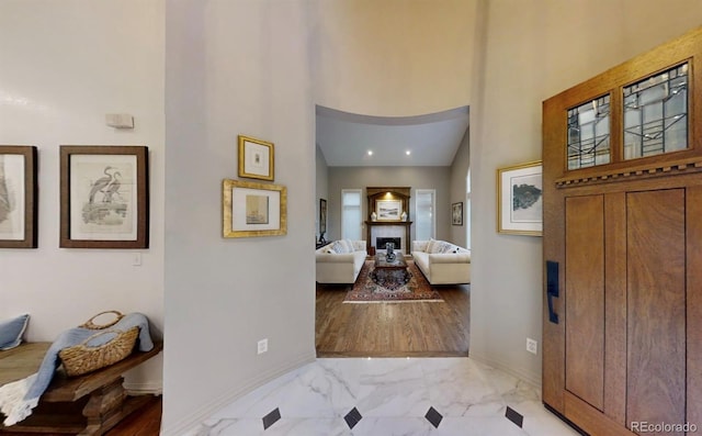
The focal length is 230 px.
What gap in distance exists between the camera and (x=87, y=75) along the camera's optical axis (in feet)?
5.82

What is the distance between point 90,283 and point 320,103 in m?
2.41

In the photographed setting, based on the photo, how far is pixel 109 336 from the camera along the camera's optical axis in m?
1.51

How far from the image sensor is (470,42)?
2213 mm

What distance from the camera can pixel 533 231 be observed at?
1831 millimetres

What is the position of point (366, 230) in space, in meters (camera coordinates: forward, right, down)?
(9.11, 0.63, 0.48)

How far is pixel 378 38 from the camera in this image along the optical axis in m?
2.31

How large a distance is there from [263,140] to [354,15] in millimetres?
1570

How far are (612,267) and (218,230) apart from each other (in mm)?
2476

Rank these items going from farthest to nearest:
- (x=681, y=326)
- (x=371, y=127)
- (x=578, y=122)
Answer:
(x=371, y=127) > (x=578, y=122) > (x=681, y=326)

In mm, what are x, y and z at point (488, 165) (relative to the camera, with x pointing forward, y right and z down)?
(2137, 1276, -488)

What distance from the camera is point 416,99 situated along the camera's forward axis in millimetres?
2352

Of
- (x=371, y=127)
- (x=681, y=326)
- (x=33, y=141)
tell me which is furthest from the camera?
(x=371, y=127)

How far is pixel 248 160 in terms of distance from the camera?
5.86 feet

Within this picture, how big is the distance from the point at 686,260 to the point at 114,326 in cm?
333

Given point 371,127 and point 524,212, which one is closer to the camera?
point 524,212

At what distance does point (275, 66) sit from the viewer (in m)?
1.94

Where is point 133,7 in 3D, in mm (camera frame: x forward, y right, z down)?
(1771, -1674, -1619)

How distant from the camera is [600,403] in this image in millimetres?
1349

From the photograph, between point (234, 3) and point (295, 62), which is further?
point (295, 62)

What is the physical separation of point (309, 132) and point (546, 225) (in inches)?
80.8

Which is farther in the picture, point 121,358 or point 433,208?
point 433,208

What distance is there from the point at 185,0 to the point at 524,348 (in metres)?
3.57
